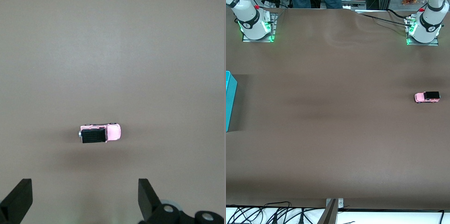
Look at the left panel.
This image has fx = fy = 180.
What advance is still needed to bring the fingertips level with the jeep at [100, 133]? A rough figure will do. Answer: 37 centimeters.
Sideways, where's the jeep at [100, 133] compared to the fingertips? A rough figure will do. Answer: 2 centimeters to the right.
